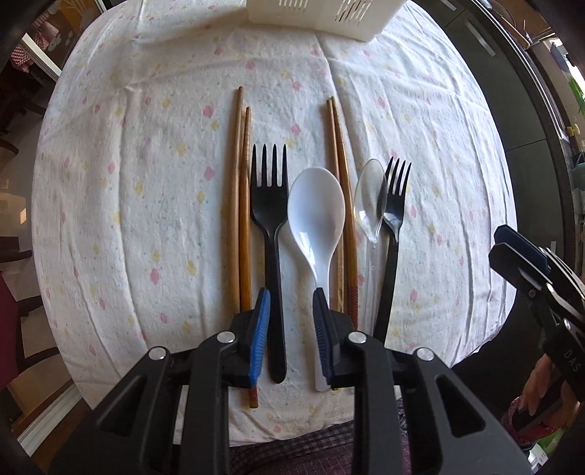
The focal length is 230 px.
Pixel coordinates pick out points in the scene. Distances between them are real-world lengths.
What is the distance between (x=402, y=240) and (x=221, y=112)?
16.9 cm

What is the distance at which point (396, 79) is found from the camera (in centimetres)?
16.4

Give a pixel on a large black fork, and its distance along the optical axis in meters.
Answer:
[270,204], 0.144 meters

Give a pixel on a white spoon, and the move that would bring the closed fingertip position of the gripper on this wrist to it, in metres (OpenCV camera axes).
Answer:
[316, 216], offset (0.017, -0.051, 0.016)

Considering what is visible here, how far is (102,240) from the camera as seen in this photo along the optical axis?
126mm

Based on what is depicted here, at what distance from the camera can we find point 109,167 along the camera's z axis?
12.6cm

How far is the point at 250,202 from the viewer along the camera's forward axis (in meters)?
0.144

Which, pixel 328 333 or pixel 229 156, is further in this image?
pixel 229 156

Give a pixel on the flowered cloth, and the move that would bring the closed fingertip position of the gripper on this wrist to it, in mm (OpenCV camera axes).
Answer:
(128, 182), offset (-118, -77, -1)

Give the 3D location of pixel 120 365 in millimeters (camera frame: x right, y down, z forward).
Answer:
(-143, 106, 127)

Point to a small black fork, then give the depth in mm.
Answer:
(395, 204), 158 mm

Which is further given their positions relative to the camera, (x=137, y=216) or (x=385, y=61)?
(x=385, y=61)

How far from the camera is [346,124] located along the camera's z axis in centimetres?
15.4

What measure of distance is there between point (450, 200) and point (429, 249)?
0.057 meters

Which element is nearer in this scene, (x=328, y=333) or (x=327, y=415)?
(x=328, y=333)

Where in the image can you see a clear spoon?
(371, 197)

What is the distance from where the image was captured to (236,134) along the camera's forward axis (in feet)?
0.456

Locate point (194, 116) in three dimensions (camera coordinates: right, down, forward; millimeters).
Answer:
(-71, -91, 137)

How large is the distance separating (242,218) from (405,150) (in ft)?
0.479

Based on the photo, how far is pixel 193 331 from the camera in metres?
0.138

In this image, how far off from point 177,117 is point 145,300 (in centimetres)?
13.6

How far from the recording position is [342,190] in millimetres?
153
